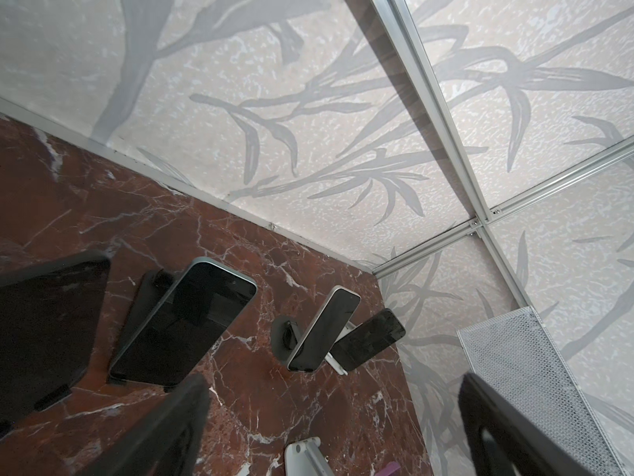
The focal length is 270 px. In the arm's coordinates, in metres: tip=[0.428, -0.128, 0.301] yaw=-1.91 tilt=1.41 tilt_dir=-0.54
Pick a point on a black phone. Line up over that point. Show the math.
Black phone: pixel (204, 300)
Going straight down, the gripper lands: below the picture
Gap right in the picture ~ 0.009 m
Gap up in the picture ~ 0.120 m
Picture right, in the arm's axes = (cos(yaw), sin(yaw)) = (cos(-1.91), sin(-1.91)) = (-0.333, -0.943)
Picture up, in the arm's axes = (-sin(yaw), cos(yaw)) = (0.943, -0.333)
Move = gap right * picture right + gap up * picture up = 0.009 * (-0.333, -0.943) + 0.120 * (0.943, -0.333) = (0.110, -0.048) m
Goal = tip + move = (0.428, -0.128) + (0.110, -0.048) = (0.538, -0.176) m
Length of the move = sqrt(0.110**2 + (-0.048)**2) = 0.120 m
Lined up already (within 0.02 m)? 0.120 >= 0.02, so no
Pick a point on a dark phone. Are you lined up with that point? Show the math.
Dark phone: pixel (381, 329)
Going straight down, the gripper lands: below the picture
Gap right in the picture ~ 0.345 m
Gap up in the picture ~ 0.240 m
Picture right, in the arm's axes = (cos(yaw), sin(yaw)) = (cos(-1.91), sin(-1.91)) = (-0.333, -0.943)
Picture up, in the arm's axes = (-sin(yaw), cos(yaw)) = (0.943, -0.333)
Move = gap right * picture right + gap up * picture up = 0.345 * (-0.333, -0.943) + 0.240 * (0.943, -0.333) = (0.111, -0.405) m
Goal = tip + move = (0.428, -0.128) + (0.111, -0.405) = (0.539, -0.533) m
Length of the move = sqrt(0.111**2 + (-0.405)**2) = 0.420 m
Lined up (within 0.02 m)? 0.420 >= 0.02, so no
